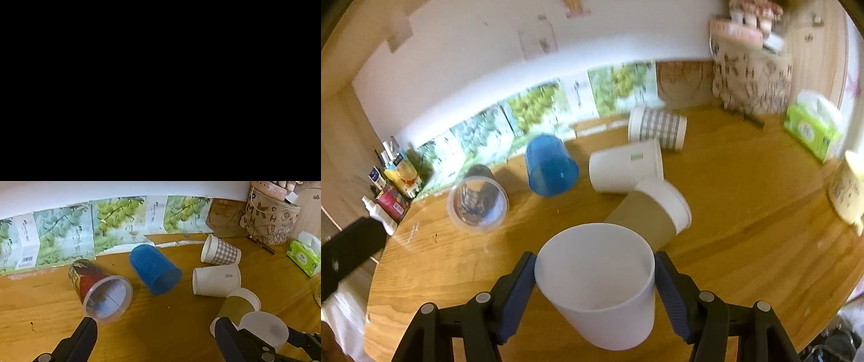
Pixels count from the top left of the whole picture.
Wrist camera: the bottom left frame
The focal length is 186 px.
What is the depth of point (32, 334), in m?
0.26
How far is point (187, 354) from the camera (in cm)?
27.7
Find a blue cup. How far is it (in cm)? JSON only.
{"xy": [154, 270], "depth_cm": 33.8}
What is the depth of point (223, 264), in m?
0.43
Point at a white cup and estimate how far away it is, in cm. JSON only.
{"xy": [266, 329], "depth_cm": 19.0}
